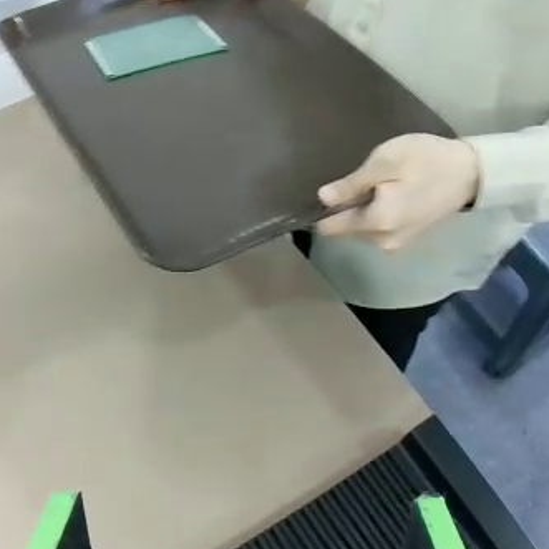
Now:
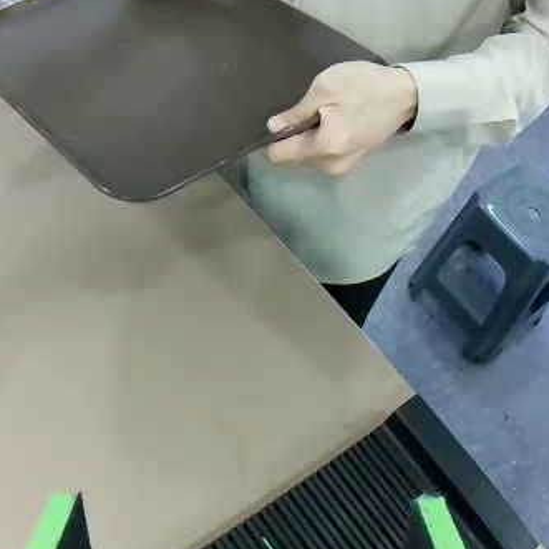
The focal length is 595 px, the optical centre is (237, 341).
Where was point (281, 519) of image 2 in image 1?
[292, 537]
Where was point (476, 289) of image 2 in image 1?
[498, 303]
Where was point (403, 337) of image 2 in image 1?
[423, 350]
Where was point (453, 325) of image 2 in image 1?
[474, 340]
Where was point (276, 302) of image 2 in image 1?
[295, 317]
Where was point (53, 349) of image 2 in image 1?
[71, 357]
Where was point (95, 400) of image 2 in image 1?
[111, 410]
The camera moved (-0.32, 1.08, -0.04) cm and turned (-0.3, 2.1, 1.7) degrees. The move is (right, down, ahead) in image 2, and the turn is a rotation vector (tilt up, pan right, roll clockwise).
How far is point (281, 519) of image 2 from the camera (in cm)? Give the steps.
Same point in image 1: (292, 537)
Lens distortion: too large to triangulate
Depth: about 49.3 cm
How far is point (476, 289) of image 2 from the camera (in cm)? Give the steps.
Same point in image 1: (498, 303)
Lens distortion: too large to triangulate
Depth: about 159.1 cm
